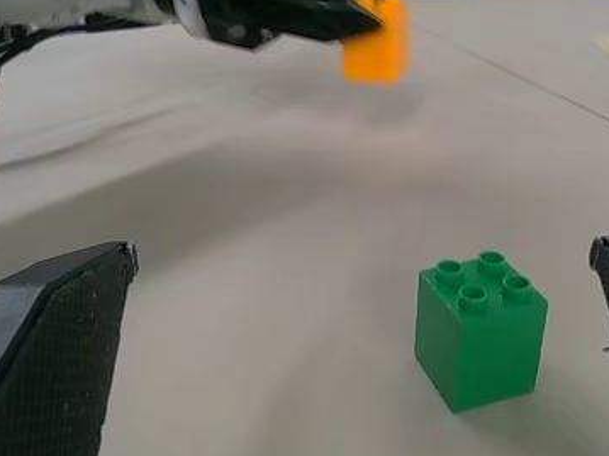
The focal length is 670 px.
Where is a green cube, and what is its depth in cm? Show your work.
Pixel: (482, 314)
Edge pixels: (481, 255), (481, 404)
Size in pixels = 404 − 255 = 149 px
Actual size ≈ 4.9 cm
Depth = focal length × actual size / size in pixels = 670 × 4.9 / 149 = 22.0 cm
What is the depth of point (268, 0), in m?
0.37
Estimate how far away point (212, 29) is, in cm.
38.7
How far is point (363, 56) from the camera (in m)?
0.43
